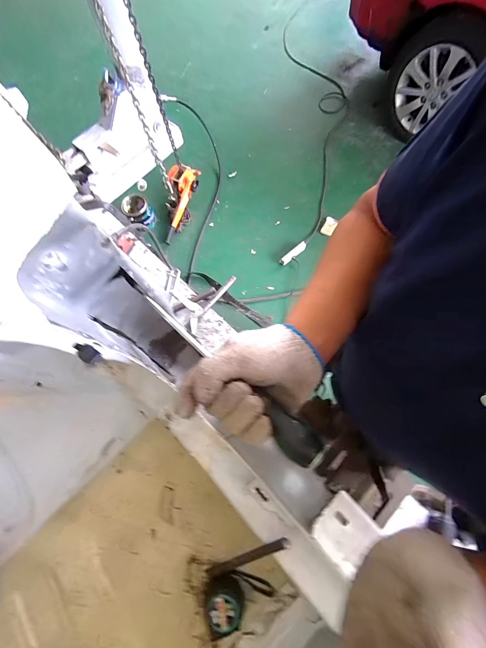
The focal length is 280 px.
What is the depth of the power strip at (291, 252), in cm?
163.3
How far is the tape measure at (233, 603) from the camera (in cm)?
45.5
